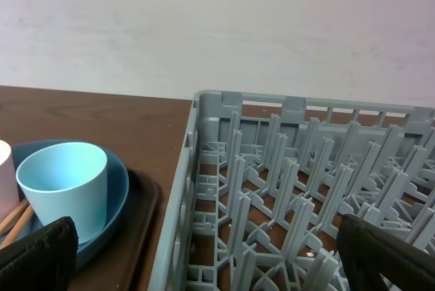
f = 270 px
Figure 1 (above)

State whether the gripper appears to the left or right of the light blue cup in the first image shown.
Right.

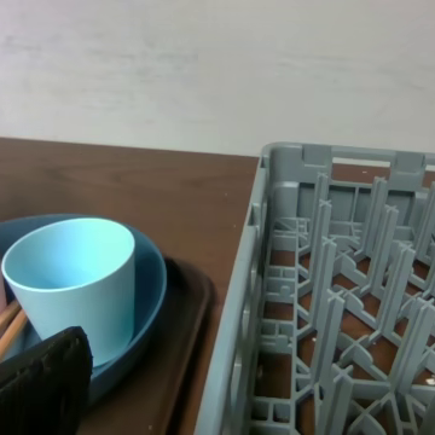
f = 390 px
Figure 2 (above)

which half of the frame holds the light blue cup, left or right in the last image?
Left.

